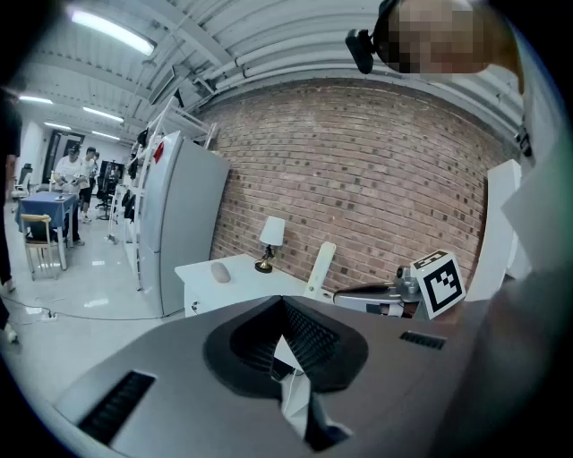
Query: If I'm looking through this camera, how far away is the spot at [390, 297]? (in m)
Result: Depth: 0.151 meters.
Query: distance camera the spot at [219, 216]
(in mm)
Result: About 1276 millimeters from the camera.
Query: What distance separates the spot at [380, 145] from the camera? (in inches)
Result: About 29.0 inches from the camera.
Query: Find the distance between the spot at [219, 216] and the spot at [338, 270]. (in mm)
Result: ~1166 millimeters
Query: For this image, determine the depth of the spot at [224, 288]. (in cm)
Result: Around 60.5 centimeters.
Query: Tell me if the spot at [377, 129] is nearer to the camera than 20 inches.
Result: No.
